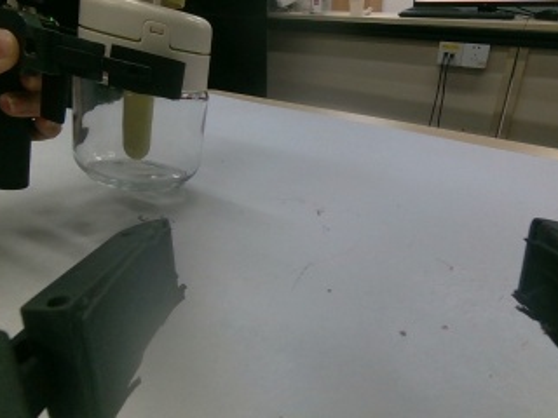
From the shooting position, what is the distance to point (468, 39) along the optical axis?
128.9 cm

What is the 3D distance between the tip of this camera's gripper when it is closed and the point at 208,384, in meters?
0.100

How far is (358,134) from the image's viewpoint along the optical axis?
43.7 cm

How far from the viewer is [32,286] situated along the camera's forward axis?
229mm

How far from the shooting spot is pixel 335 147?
406mm

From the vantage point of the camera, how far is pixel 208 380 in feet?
0.548

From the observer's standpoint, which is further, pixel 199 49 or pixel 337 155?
pixel 337 155

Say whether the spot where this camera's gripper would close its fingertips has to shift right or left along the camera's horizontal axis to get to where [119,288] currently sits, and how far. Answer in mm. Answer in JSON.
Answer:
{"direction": "left", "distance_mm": 47}

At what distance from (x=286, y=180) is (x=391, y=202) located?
0.095 metres

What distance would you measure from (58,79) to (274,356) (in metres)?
0.194

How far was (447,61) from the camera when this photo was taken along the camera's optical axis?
1.351 m

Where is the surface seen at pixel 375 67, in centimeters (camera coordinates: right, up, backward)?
(39.3, 57.5, -150.0)

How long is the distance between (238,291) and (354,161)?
0.205 meters

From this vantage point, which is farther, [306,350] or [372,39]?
[372,39]

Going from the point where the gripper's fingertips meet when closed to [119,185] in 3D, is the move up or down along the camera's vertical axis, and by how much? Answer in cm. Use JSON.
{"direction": "up", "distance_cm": 2.3}

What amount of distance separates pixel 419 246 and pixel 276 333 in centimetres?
11.5

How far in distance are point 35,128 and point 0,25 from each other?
8.1cm

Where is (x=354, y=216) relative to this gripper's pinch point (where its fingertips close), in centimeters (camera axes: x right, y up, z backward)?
(3.8, 0.1, -16.8)

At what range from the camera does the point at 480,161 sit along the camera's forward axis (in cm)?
36.1

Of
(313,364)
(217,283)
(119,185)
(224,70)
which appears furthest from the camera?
(224,70)

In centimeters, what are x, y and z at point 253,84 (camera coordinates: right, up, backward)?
(-9.2, 47.1, -144.3)

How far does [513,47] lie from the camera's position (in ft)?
4.038

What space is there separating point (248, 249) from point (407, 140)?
258 mm

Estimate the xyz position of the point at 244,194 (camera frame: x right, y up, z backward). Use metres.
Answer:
(-0.027, 0.012, -0.317)

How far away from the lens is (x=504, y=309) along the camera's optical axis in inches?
7.50

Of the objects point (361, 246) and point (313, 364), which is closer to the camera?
point (313, 364)

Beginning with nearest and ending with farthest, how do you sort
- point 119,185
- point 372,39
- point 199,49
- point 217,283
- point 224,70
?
1. point 217,283
2. point 199,49
3. point 119,185
4. point 224,70
5. point 372,39
